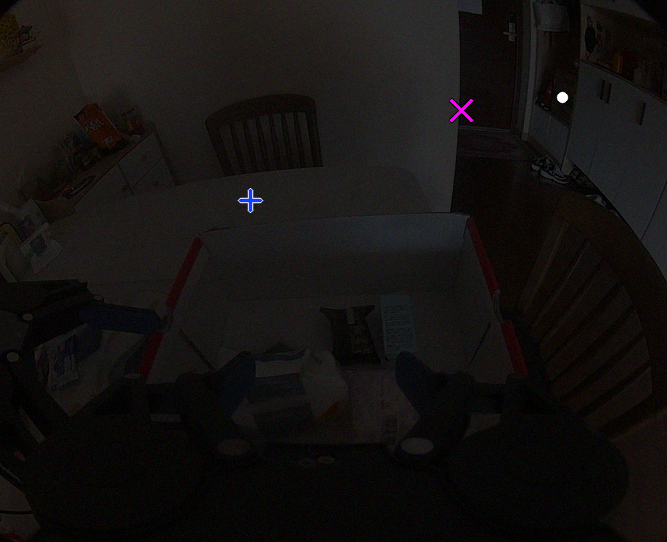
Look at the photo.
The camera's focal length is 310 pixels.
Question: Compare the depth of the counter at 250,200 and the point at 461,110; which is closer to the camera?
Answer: The counter at 250,200.

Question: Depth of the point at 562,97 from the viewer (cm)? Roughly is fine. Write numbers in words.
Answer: One hundred fifty-two centimetres.

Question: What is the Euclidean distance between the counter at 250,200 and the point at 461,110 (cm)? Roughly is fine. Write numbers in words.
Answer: Two hundred sixty-nine centimetres.

